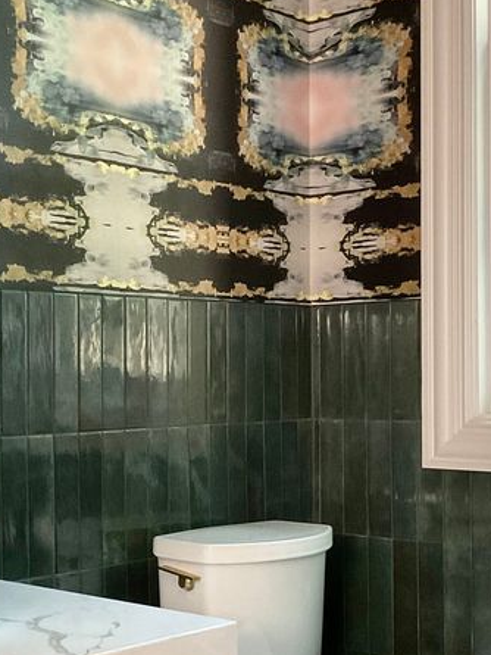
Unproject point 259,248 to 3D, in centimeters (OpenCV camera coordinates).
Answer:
(3, -16, 250)

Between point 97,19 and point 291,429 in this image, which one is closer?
point 97,19

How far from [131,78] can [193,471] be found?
2.47 ft

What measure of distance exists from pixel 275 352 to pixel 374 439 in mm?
274

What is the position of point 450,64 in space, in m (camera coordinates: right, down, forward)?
(0.40, -0.51, 2.39)

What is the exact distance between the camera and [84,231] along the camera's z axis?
2099 millimetres

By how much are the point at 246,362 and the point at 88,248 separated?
49cm

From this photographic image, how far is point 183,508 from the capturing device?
7.44 feet

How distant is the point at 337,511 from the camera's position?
2.54 m

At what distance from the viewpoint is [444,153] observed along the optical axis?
239 cm

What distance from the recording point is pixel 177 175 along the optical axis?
231 cm

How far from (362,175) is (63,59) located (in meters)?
0.74

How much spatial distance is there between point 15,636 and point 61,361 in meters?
0.71

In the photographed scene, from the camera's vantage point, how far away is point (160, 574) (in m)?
2.13

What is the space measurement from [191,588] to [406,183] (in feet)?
3.08

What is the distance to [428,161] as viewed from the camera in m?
2.41

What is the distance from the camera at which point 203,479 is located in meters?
2.32

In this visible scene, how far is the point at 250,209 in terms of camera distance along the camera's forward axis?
2.49m

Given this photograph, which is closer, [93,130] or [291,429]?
[93,130]

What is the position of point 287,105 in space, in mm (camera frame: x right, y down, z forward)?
(87, -475, 2596)
